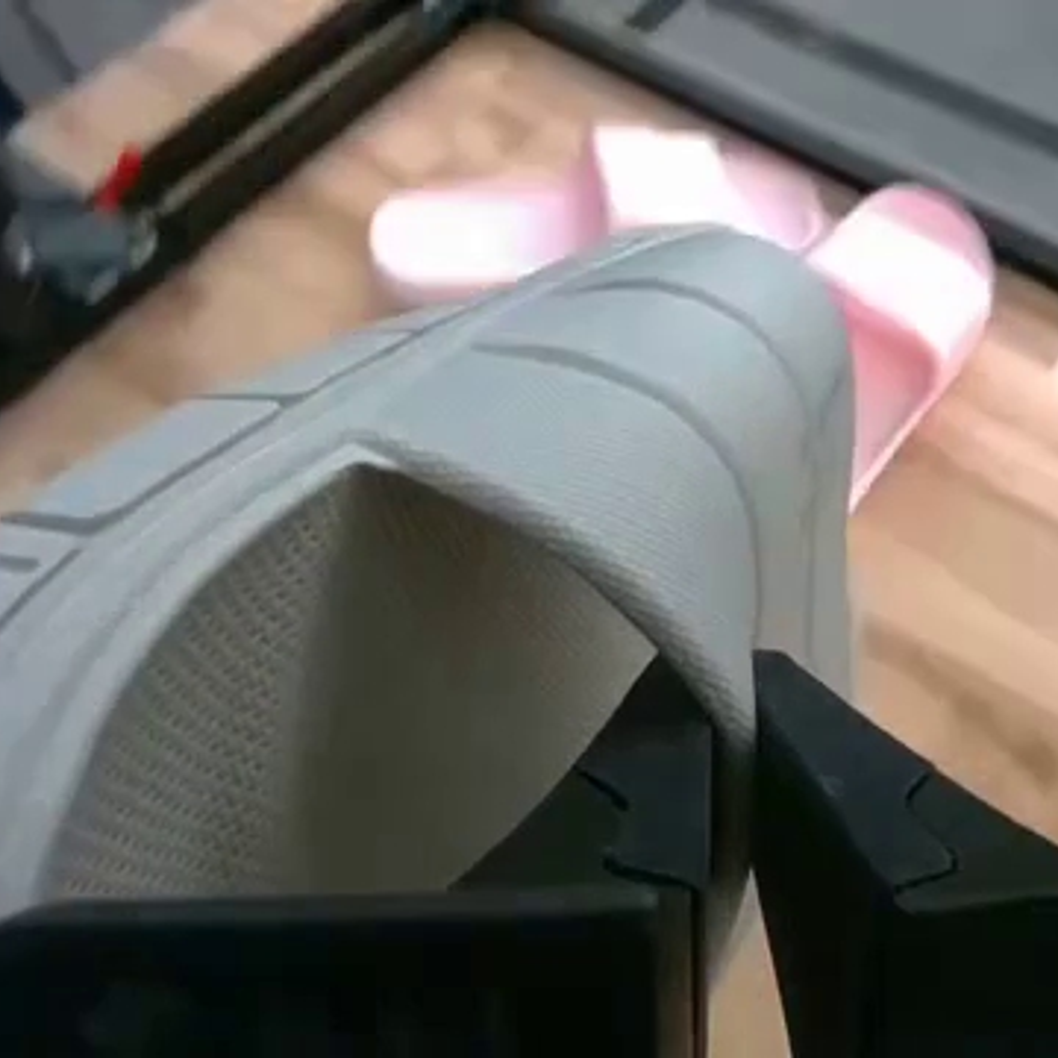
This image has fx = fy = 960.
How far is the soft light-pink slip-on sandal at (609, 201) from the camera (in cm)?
56.8
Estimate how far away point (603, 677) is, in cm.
16.3
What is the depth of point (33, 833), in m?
0.076
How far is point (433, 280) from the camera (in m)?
0.522
